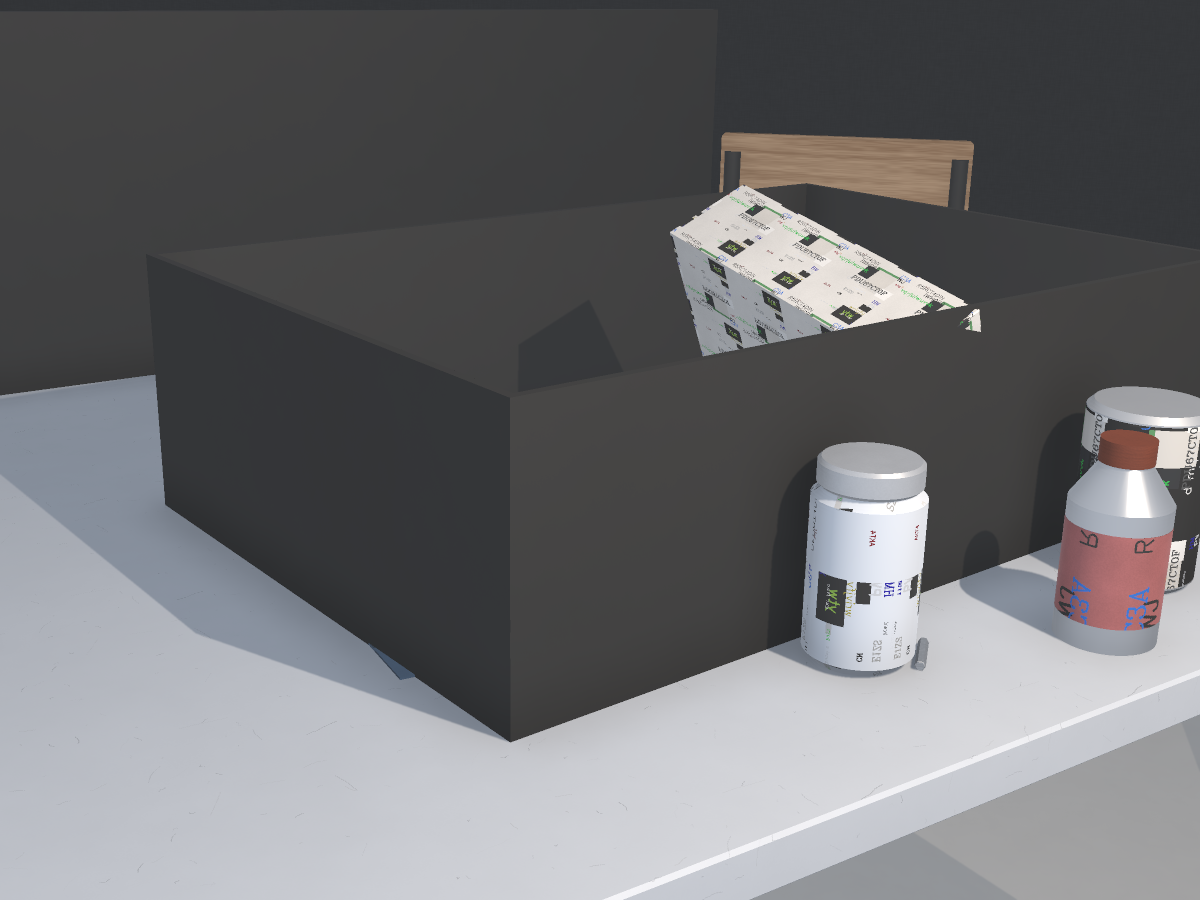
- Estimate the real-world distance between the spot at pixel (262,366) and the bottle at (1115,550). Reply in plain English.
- roughly 18.8 in
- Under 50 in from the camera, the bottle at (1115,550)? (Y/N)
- Y.
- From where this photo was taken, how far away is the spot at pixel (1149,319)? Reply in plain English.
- Roughly 38.2 in.
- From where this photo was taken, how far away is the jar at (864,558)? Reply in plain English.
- The depth is 29.8 in.
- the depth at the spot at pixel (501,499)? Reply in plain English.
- The spot at pixel (501,499) sits about 26.7 in away.
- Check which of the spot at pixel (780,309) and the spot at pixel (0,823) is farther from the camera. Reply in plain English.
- The more distant is the spot at pixel (780,309).
